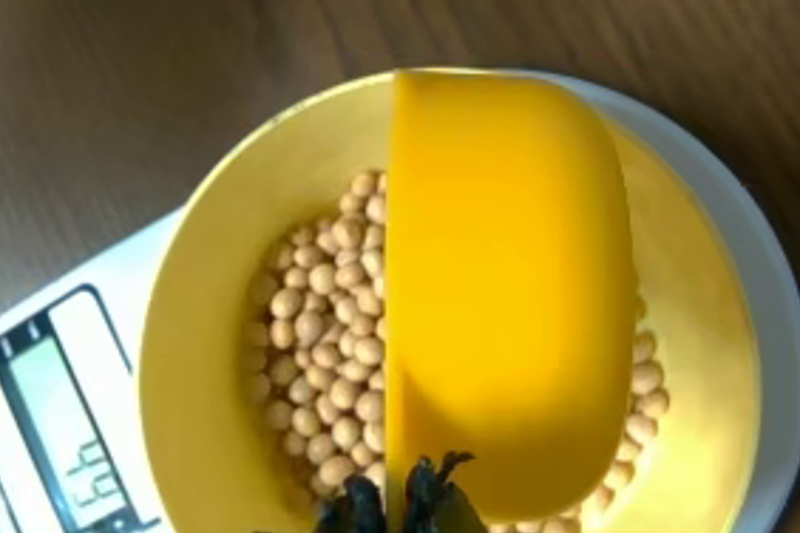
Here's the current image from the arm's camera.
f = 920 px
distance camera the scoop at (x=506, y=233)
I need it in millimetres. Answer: 117 mm.
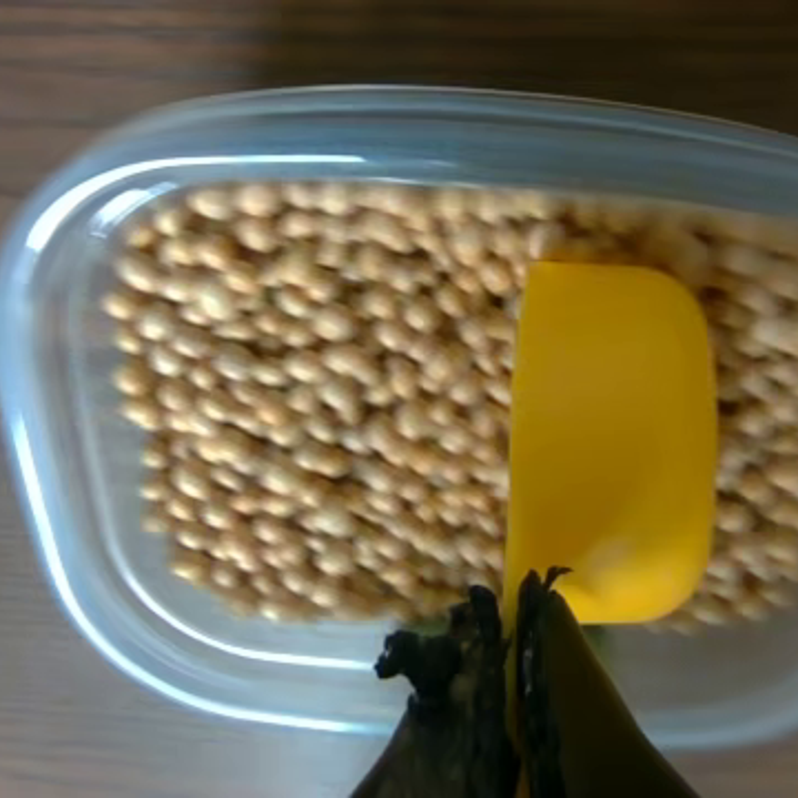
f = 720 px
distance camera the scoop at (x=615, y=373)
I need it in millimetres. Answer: 116 mm.
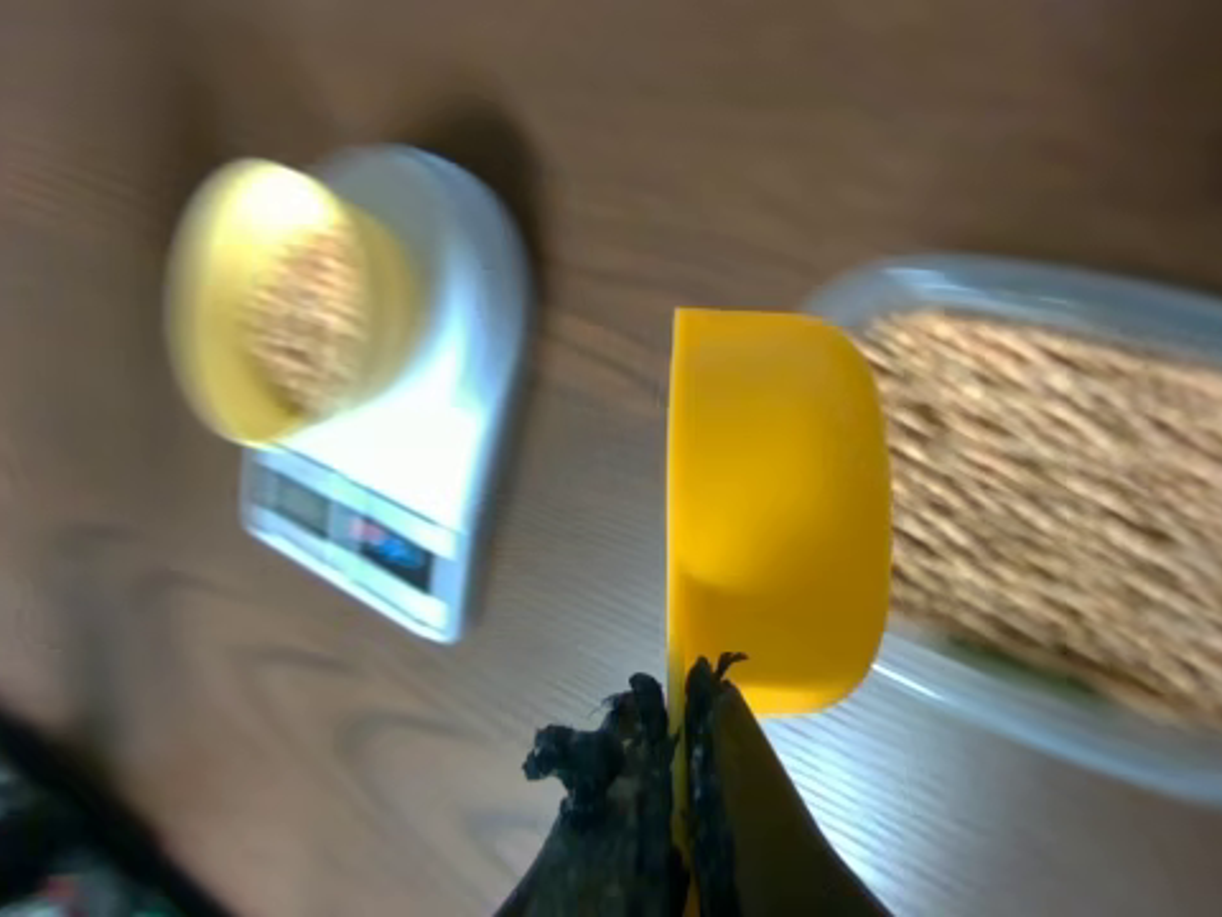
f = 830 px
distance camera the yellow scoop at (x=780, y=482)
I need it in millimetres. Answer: 115 mm.
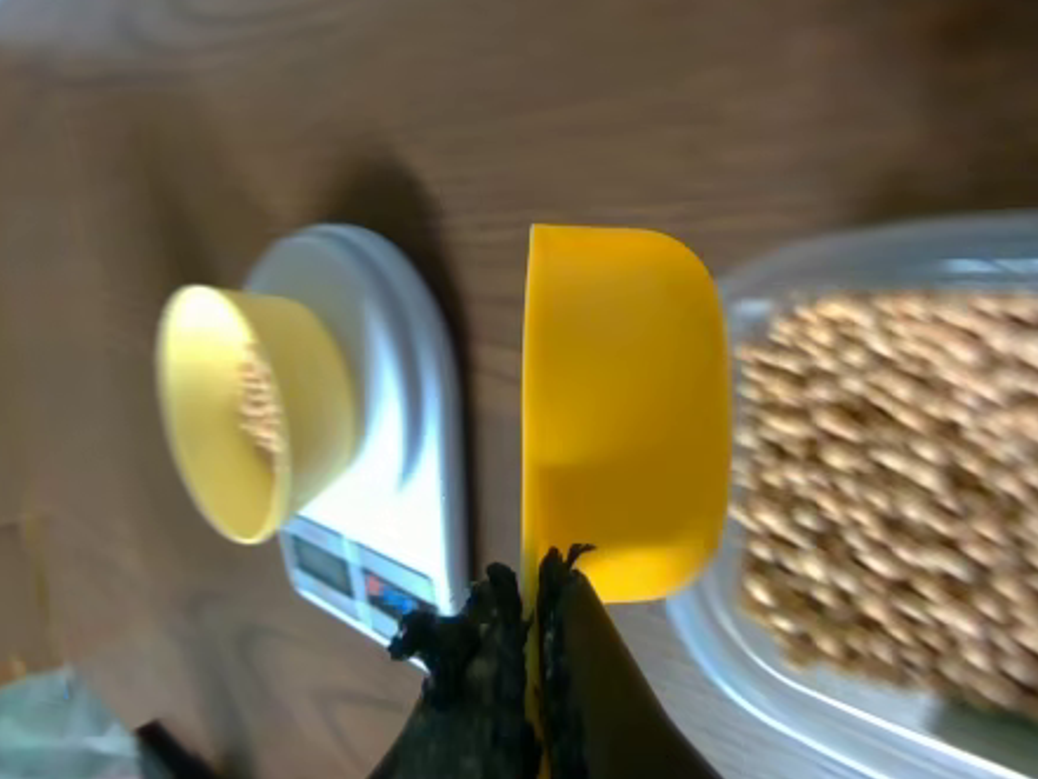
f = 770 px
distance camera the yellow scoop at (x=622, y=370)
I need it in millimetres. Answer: 116 mm.
